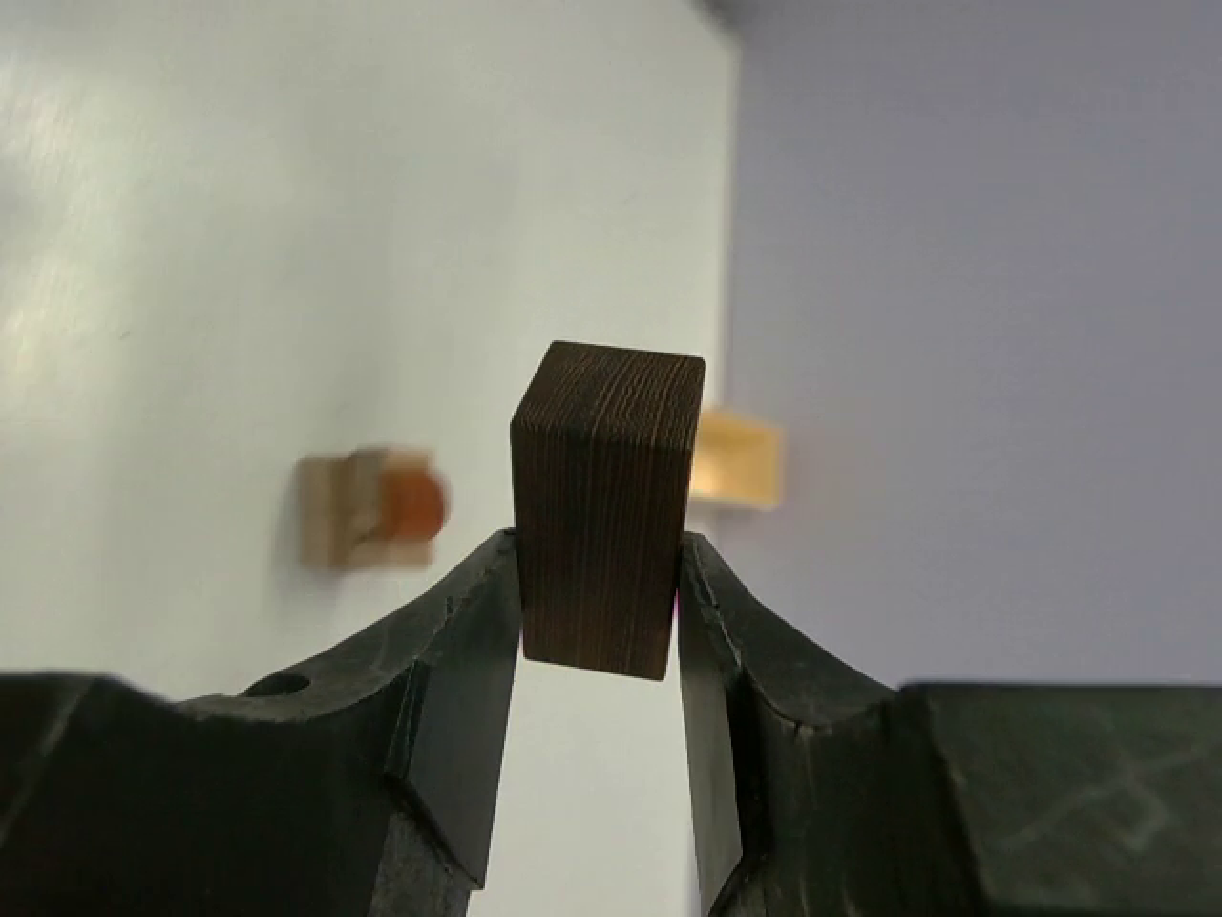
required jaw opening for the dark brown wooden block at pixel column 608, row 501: 2.9 cm.
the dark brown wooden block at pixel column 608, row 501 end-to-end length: 6.4 cm.
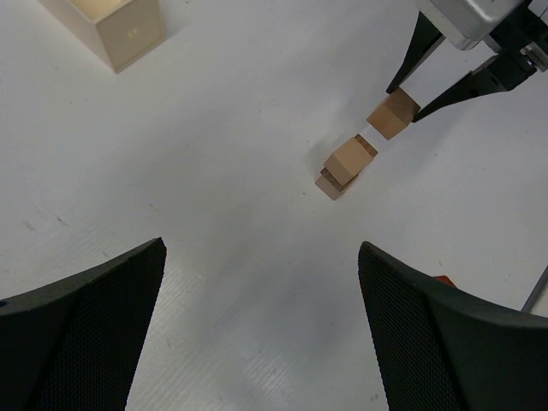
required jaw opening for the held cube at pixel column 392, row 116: 3.0 cm.
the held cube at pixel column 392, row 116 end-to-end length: 4.3 cm.
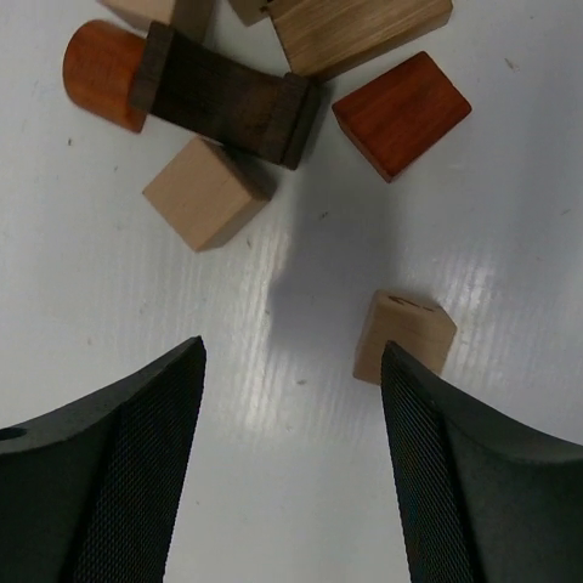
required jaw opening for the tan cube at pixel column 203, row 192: 3.4 cm.
